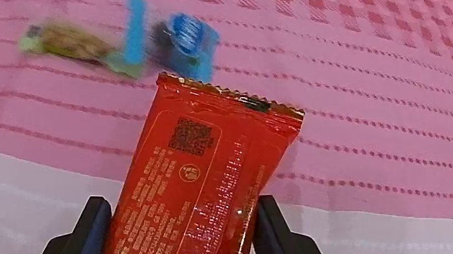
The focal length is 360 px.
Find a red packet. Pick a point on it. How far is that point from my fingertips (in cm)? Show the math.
Where the fingertips would meet: pixel (182, 210), depth ~ 12.9 cm
Red packet: pixel (209, 144), depth ~ 12.5 cm
Ahead = object depth - fingertip depth = 12.5 - 12.9 = -0.4 cm
Right of the fingertips ~ 1.0 cm
Down from the fingertips ~ -2.5 cm
Distance = sqrt(ahead**2 + right**2 + down**2) = sqrt((-0.4)**2 + 1.0**2 + (-2.5)**2) = 2.7 cm
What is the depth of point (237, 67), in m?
0.193
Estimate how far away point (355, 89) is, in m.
0.189
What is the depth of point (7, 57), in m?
0.189
